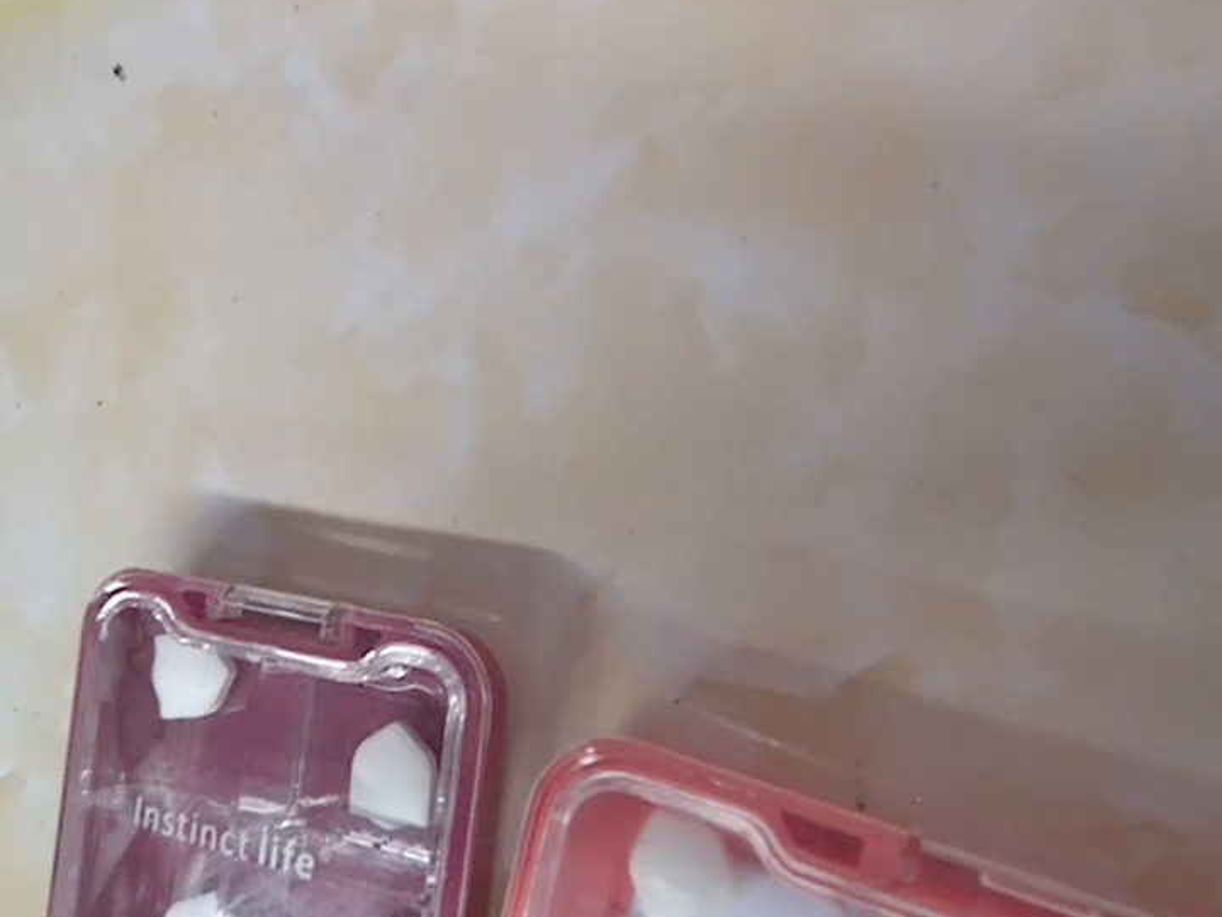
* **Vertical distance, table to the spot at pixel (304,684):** 0.017 metres.
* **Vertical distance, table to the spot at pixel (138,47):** 0.000 metres.
